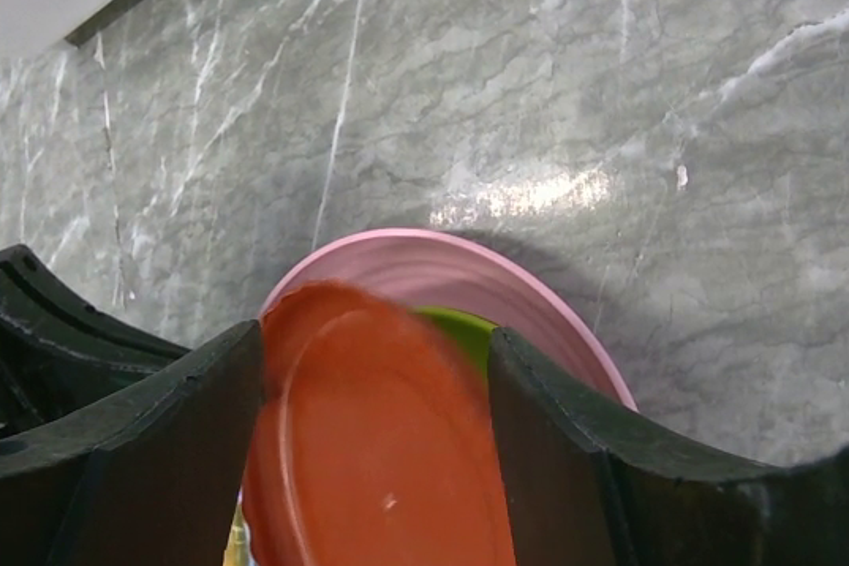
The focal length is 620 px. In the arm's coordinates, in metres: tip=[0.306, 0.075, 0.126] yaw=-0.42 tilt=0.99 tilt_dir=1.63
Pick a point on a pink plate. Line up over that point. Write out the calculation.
Pink plate: at (418, 267)
Going straight down, the gripper lands at: (530, 304)
Gap right in the image ≈ -0.051 m
Gap up in the image ≈ 0.012 m
Image right, in the arm's axes = (cos(yaw), sin(yaw)) = (cos(-0.42), sin(-0.42)) = (0.913, -0.408)
Image up, in the arm's axes = (-sin(yaw), cos(yaw)) = (0.408, 0.913)
Move = gap right · image right + gap up · image up = -0.051 · (0.913, -0.408) + 0.012 · (0.408, 0.913) = (-0.042, 0.032) m
New position = tip + move = (0.306, 0.075) + (-0.042, 0.032) = (0.264, 0.107) m
Length of the move = √((-0.042)² + 0.032²) = 0.053 m
Lined up to begin with (within 0.02 m)? 0.053 ≥ 0.02, so no
